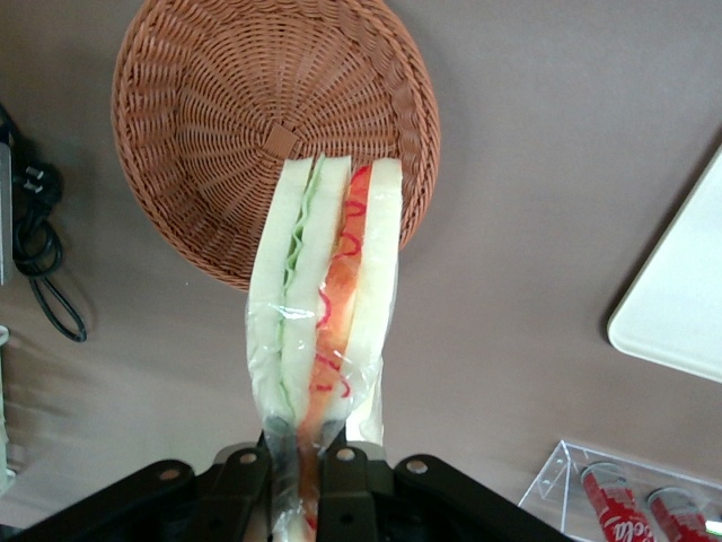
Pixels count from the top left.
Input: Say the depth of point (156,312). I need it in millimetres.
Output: 540 millimeters.
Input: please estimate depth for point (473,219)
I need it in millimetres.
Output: 444 millimeters.
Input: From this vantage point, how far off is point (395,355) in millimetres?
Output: 526 millimeters.
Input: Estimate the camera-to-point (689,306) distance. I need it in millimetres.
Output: 454 millimeters.
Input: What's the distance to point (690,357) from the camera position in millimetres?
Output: 479 millimeters.
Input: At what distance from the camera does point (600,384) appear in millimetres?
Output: 510 millimeters.
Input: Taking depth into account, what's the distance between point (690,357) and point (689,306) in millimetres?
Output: 66 millimeters.
